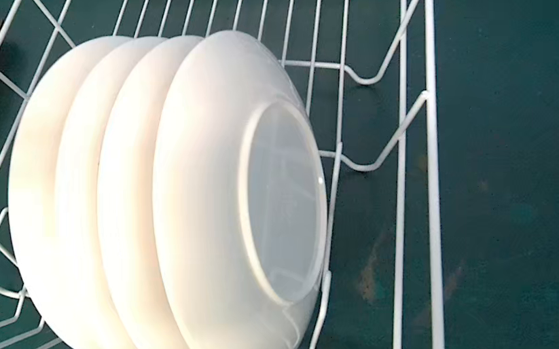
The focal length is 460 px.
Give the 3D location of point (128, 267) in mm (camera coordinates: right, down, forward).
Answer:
(-71, 41, 208)

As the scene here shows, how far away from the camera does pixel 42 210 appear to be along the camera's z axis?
0.675 feet

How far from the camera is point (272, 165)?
0.878 feet

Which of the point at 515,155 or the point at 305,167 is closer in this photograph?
the point at 305,167

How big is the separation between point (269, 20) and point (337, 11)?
0.065 meters

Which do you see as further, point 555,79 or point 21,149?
point 555,79

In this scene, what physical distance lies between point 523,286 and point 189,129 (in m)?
0.267

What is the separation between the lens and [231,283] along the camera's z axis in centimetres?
23.3

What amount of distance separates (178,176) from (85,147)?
5.0 centimetres

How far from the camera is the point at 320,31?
45.8cm

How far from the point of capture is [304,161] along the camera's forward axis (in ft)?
1.011

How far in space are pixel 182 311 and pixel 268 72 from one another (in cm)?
14.4

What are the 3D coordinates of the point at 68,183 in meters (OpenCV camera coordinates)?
(-0.102, 0.004, 0.206)

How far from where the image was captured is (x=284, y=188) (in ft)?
0.915

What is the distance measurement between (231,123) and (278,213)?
0.192 ft

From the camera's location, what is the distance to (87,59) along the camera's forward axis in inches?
9.27

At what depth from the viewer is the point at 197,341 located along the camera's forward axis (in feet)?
0.734

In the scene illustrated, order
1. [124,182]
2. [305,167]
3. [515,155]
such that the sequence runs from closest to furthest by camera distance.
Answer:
1. [124,182]
2. [305,167]
3. [515,155]

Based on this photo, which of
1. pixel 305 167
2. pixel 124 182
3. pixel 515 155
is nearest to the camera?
pixel 124 182

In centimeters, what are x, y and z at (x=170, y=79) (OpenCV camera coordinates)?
(-5.7, -4.7, 22.8)

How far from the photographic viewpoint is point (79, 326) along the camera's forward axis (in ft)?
0.733

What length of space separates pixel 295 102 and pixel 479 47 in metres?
0.219
